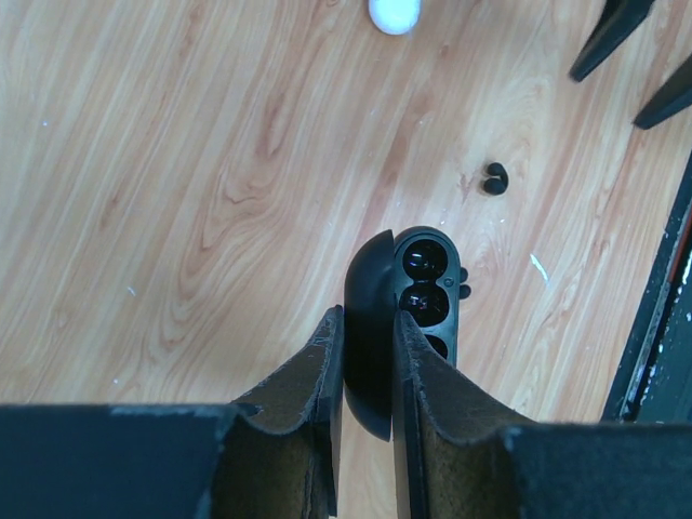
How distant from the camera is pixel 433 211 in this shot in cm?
38.0

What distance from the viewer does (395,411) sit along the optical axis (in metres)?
0.11

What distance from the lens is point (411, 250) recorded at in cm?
14.8

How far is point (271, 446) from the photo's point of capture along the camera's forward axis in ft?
0.14

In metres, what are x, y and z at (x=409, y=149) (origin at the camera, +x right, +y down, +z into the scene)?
(0.051, -0.088, 0.375)

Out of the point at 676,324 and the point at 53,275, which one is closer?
the point at 53,275

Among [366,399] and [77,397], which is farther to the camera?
[77,397]

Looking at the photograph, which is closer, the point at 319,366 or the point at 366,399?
the point at 319,366

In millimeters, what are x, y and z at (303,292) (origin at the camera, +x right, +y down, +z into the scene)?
(-32, 25, 361)

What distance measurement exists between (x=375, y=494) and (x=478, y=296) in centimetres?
18.2

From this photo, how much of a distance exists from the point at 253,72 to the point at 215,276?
153mm

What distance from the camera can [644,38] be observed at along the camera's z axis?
415 millimetres

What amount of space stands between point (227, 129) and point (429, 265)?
25.0cm

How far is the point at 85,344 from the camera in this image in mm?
335

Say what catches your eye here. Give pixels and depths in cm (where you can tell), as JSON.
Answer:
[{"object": "white case", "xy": [394, 12]}, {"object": "open black charging case", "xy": [427, 283], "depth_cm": 14.7}]

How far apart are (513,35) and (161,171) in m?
0.31

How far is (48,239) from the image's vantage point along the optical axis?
1.080ft

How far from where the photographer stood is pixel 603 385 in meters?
0.41
